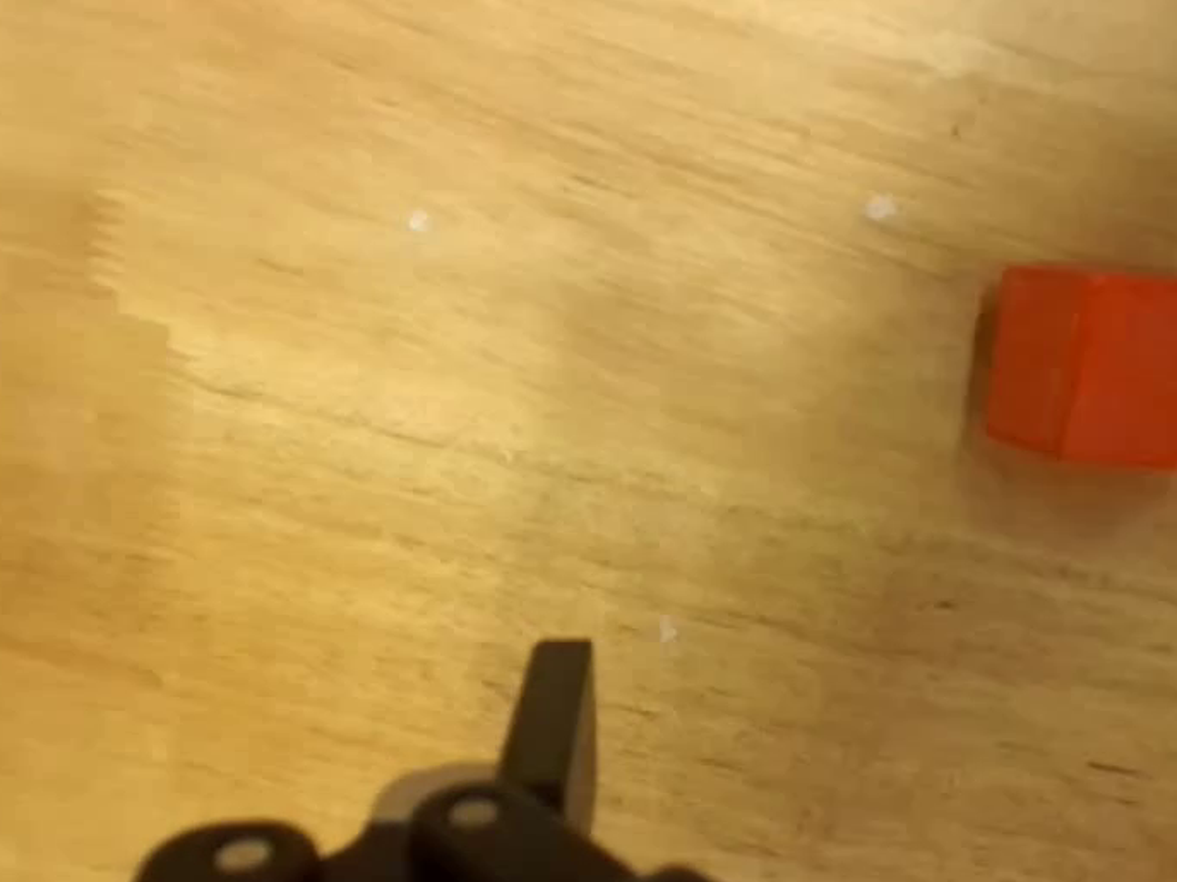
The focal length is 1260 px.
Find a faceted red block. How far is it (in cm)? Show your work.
Location: (1119, 369)
Edges: (1098, 468), (1117, 270)
Apparent size = √((1117 - 1098)² + (468 - 270)²) = 199 px
True size ≈ 3.0 cm
Depth = focal length × true size / apparent size = 1260 × 3.0 / 199 = 19.0 cm
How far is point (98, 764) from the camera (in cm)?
26.8
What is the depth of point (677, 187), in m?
0.224
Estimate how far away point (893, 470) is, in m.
0.235
